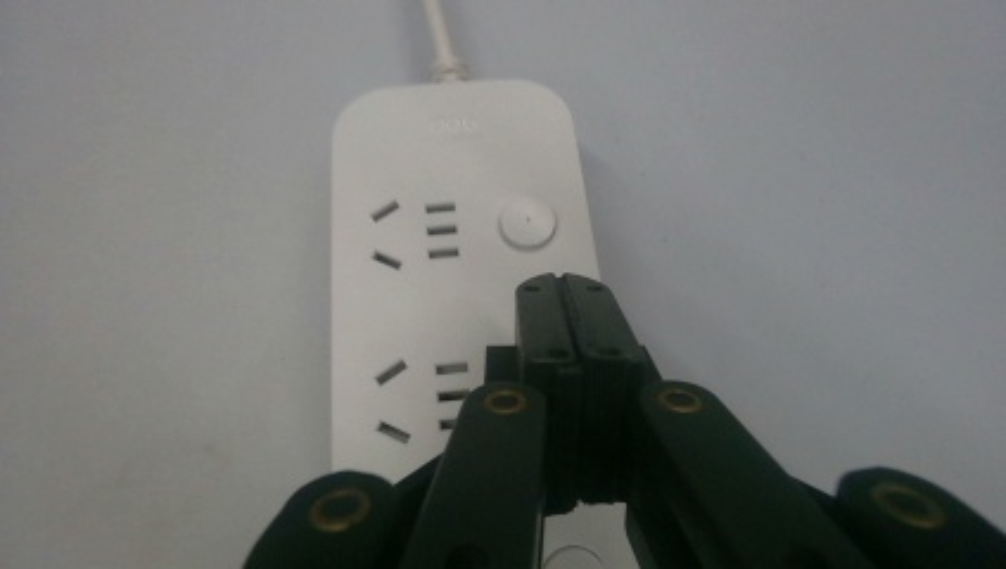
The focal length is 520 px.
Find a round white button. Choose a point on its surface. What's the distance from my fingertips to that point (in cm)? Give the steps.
Where the fingertips would meet: pixel (543, 314), depth ~ 11.2 cm
Round white button: pixel (530, 216), depth ~ 13.4 cm
Forward = object depth - fingertip depth = 13.4 - 11.2 = 2.2 cm
Right of the fingertips ~ -0.2 cm
Down from the fingertips ~ -2.4 cm
Straight-line distance = sqrt(forward**2 + right**2 + down**2) = sqrt(2.2**2 + (-0.2)**2 + (-2.4)**2) = 3.3 cm
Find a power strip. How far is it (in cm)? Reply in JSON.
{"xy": [463, 219], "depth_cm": 13.4}
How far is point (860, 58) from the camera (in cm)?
19.6
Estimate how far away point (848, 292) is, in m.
0.17
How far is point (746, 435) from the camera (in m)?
0.06
